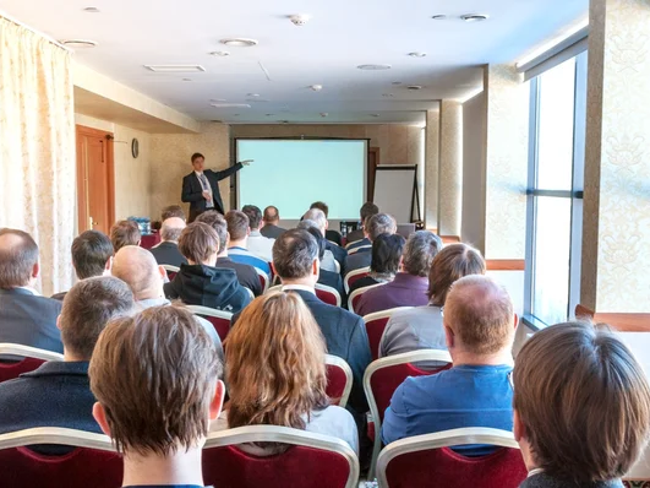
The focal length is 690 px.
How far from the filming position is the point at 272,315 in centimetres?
189

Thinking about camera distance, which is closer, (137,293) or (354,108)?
(137,293)

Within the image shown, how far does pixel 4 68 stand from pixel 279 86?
12.6 ft

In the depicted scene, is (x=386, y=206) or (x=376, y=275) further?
(x=386, y=206)

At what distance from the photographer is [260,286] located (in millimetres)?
4448

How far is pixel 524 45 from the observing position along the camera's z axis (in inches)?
235

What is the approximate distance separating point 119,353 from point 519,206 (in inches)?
248

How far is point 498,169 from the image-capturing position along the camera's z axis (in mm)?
6981

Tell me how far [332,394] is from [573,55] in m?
4.08

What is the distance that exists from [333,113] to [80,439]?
1079 centimetres

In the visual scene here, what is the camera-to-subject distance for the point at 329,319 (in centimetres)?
275

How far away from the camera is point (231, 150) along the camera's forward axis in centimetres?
1407

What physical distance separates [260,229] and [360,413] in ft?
17.0

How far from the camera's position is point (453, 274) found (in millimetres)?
2955

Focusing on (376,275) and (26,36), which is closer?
(376,275)

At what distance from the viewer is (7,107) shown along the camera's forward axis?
5.01m

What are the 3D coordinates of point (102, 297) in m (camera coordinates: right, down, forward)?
(-0.67, 0.16, 2.07)

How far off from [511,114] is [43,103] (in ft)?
14.4

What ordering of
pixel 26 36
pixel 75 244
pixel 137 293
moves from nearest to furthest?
pixel 137 293 < pixel 75 244 < pixel 26 36

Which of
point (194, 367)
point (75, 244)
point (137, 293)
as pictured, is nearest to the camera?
point (194, 367)

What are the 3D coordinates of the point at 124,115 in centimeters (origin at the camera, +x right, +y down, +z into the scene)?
(-283, -180, 967)

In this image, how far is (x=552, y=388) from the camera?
1.08 meters

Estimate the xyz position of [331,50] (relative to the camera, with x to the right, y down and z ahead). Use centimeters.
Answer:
(5, -169, 601)
